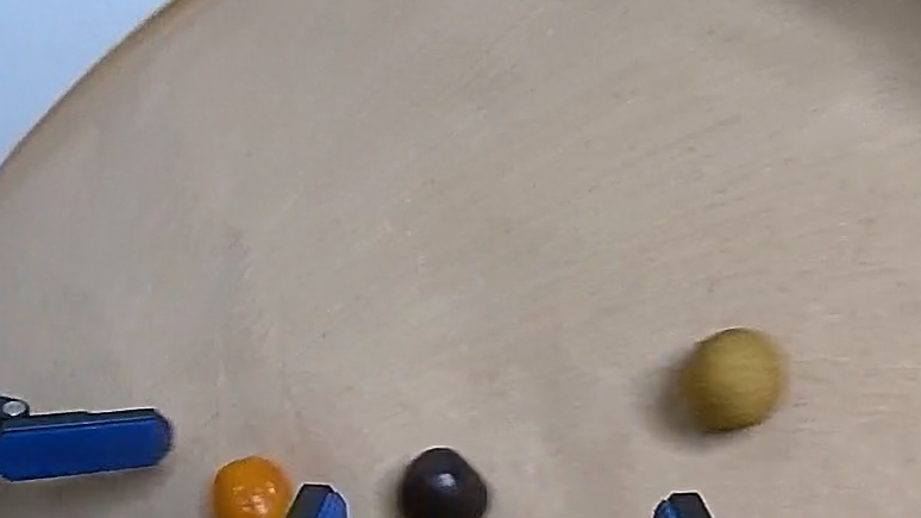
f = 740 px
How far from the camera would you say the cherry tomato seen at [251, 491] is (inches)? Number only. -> 7.4
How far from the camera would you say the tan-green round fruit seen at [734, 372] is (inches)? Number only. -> 6.2
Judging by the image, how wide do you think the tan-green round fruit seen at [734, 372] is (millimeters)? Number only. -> 26
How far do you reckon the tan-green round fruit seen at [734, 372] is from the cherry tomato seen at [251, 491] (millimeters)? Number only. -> 127
